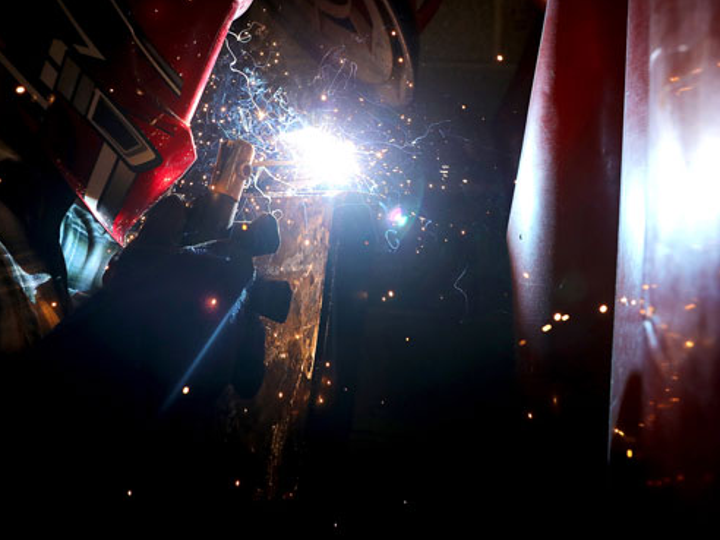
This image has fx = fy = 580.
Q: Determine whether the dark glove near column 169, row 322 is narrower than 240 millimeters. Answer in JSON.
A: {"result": true}
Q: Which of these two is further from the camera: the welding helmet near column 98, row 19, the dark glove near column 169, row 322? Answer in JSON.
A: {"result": "welding helmet"}
